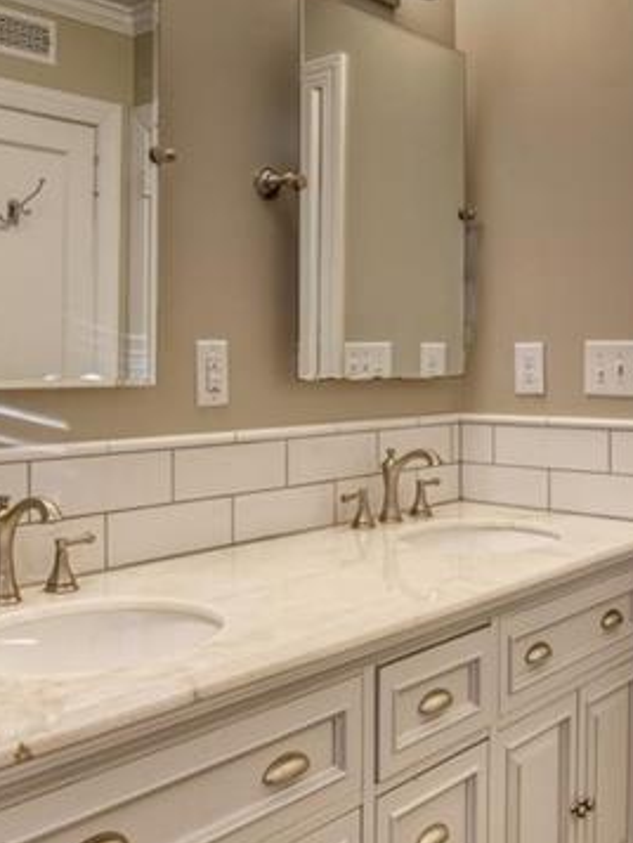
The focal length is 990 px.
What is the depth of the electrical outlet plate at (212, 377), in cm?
190.1
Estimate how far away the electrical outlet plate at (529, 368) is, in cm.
235.4
